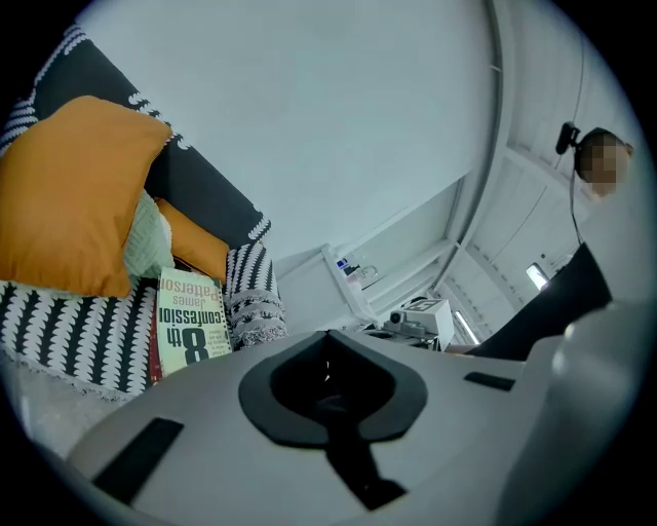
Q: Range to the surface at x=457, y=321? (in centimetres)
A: 360.0
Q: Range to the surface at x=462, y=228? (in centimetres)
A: 197.0
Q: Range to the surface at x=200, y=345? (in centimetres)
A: 26.3
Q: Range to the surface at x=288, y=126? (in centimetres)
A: 49.8
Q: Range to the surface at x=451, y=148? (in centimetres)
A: 82.1
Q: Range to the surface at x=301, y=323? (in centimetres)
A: 92.3
